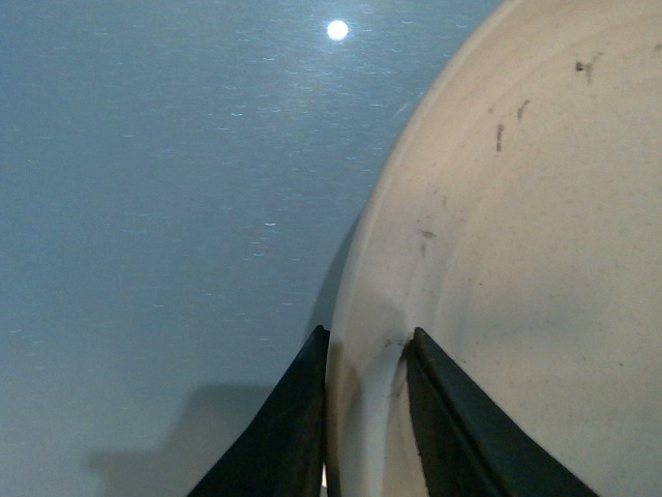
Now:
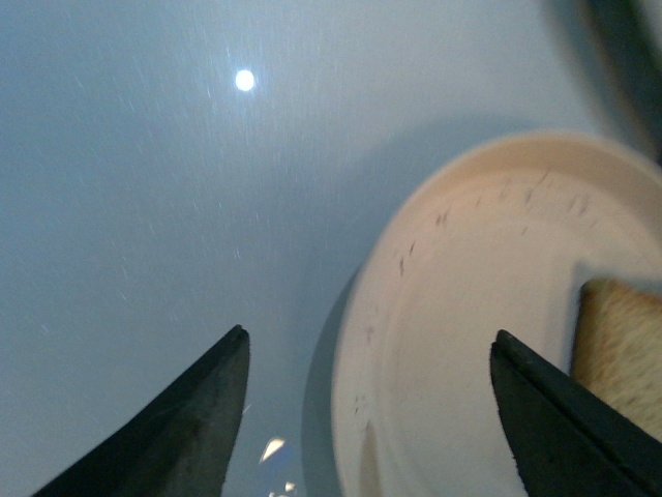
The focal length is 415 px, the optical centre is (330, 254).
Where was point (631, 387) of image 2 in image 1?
out of view
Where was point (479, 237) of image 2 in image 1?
out of view
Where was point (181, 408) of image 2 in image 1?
on the gripper
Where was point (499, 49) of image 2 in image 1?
out of view
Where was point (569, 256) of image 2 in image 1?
out of view
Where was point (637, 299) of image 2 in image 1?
out of view
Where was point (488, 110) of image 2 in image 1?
out of view
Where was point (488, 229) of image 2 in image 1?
out of view
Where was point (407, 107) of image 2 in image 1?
out of view
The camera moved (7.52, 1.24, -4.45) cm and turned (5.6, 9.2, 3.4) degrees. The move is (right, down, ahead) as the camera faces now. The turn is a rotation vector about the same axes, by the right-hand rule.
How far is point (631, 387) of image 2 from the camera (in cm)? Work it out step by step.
Match in image 1: out of view, so can't triangulate
Depth by eye ≈ 18.9 cm
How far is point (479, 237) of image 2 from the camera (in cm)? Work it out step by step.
Match in image 1: out of view, so can't triangulate
Depth by eye ≈ 19.4 cm
